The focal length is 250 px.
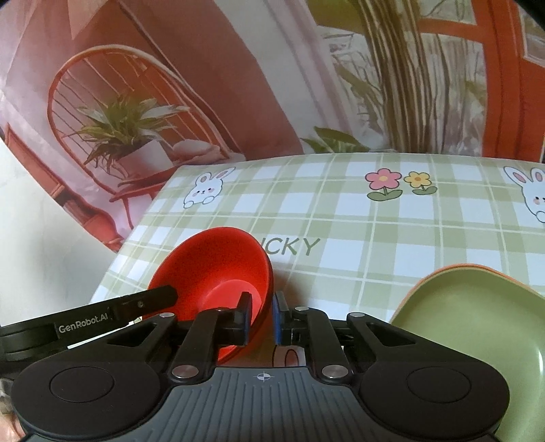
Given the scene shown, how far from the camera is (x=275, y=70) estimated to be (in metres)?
0.277

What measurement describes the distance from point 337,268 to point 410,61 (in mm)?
251

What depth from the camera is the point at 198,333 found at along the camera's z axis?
0.076m

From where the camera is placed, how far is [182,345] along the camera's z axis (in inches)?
2.64

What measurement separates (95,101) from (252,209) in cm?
37.2

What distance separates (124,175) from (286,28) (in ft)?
1.664

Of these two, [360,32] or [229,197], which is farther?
[229,197]

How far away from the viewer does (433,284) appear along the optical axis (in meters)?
0.135

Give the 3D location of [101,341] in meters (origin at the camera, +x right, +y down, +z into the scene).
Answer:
(-0.049, 0.032, 0.062)

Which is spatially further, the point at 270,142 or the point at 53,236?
the point at 53,236

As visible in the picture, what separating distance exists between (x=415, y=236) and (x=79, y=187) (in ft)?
2.605

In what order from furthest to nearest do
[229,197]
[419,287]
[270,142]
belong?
[270,142]
[229,197]
[419,287]

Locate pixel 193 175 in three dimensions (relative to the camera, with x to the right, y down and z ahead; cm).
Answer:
(-12.5, -11.4, 44.8)

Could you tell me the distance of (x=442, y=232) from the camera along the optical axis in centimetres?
18.7

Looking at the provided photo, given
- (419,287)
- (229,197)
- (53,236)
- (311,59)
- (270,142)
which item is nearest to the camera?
(419,287)

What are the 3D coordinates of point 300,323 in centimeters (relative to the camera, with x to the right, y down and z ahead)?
(1.5, 3.3, 9.4)

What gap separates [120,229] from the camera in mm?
757

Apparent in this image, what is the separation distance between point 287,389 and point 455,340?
15.2cm

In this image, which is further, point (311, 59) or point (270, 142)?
point (270, 142)

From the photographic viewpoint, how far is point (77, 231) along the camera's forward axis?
0.841 m

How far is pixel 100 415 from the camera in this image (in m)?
0.035

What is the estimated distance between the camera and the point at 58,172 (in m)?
0.547

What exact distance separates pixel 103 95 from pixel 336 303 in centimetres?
48.4
